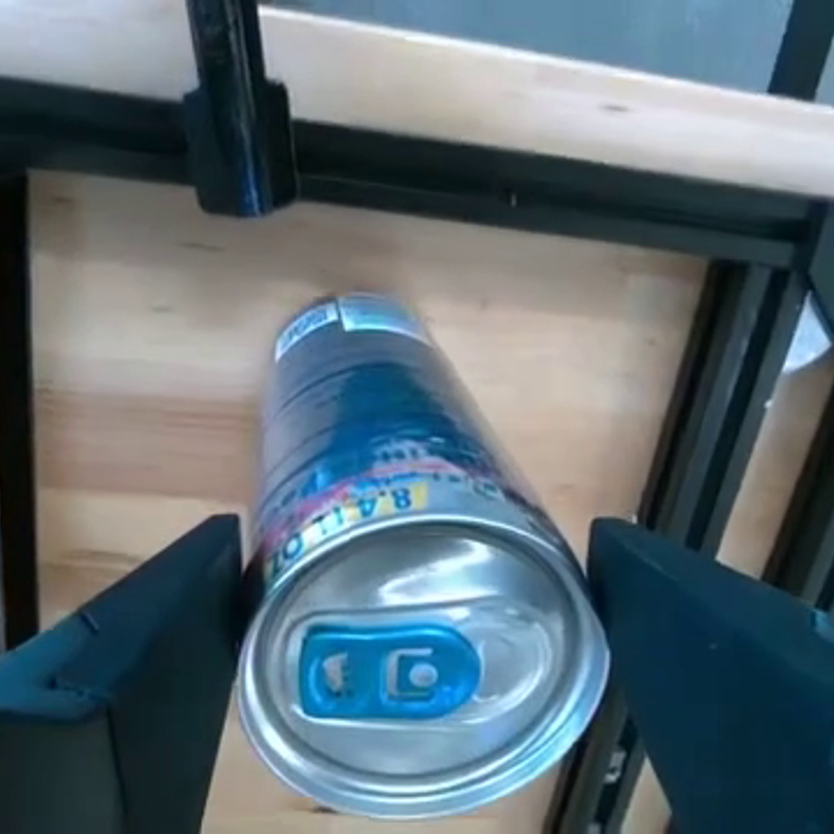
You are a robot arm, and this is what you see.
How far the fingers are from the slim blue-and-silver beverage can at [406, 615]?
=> 1.4 centimetres
